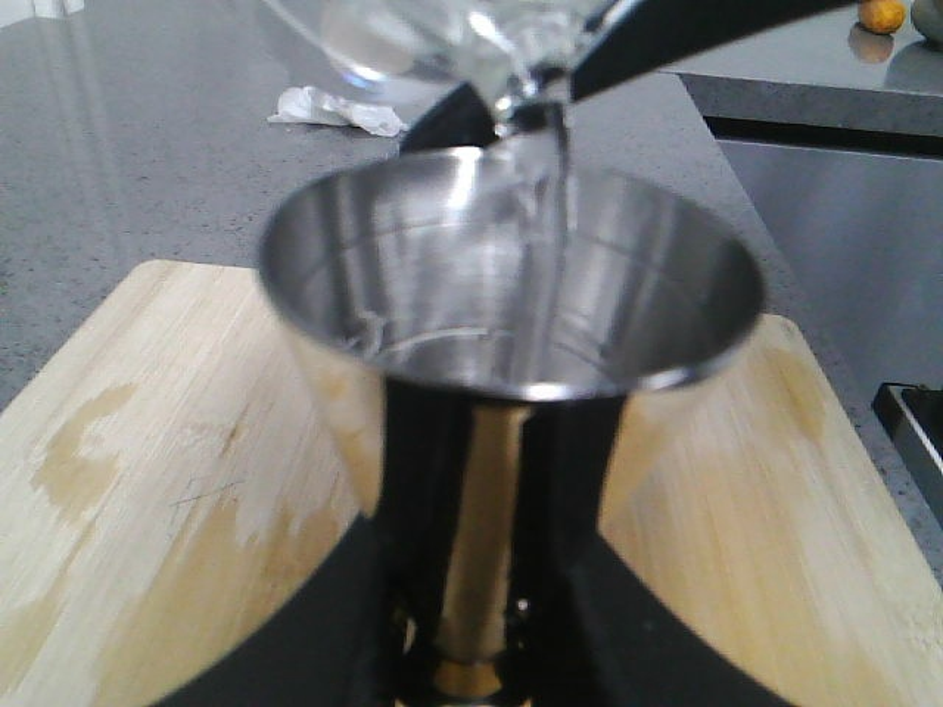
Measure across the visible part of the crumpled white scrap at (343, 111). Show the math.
Actual size ≈ 8.6 cm
Endpoints: (278, 103), (400, 118)
Size in the image = √((400 - 278)² + (118 - 103)²) = 123 px
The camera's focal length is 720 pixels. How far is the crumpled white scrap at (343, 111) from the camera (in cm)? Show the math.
Depth = focal length × actual size / size in the image = 720 × 8.6 / 123 = 50.3 cm
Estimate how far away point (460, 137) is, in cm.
9.4
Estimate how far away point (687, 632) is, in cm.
7.3
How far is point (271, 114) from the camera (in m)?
0.520
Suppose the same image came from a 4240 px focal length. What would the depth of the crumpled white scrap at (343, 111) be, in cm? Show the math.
Depth = focal length × actual size / size in the image = 4240 × 8.6 / 123 = 296.5 cm
